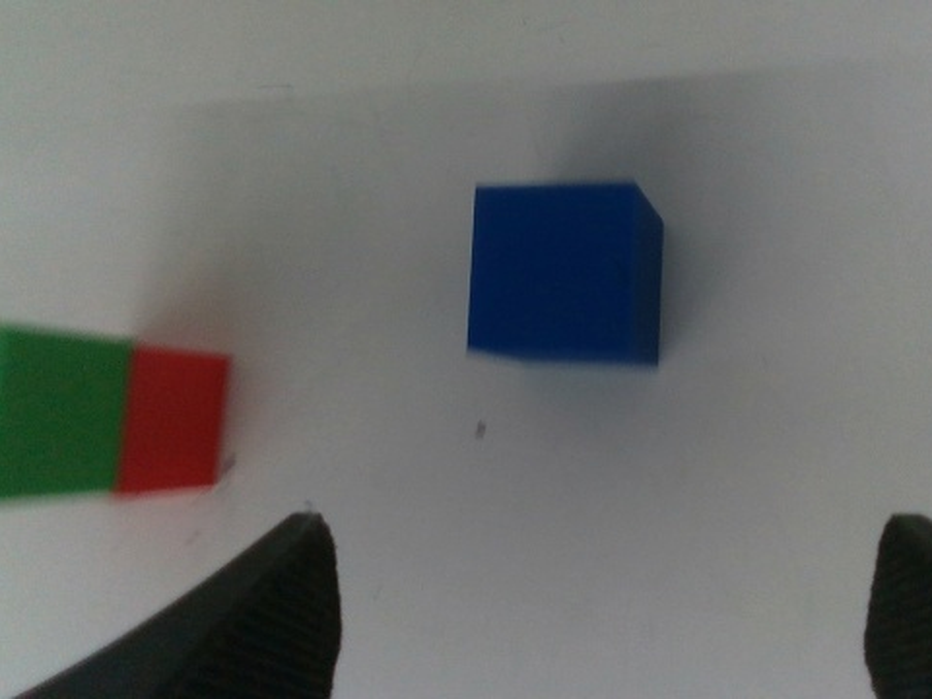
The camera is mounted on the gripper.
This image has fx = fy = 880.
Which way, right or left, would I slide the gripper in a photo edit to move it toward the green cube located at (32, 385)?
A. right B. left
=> B
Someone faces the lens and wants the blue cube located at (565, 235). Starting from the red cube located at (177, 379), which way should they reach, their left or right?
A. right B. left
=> B
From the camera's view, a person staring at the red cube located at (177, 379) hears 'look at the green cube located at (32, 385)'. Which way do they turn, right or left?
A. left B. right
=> A
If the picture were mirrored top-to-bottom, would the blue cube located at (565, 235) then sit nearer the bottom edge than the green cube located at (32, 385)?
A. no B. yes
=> B
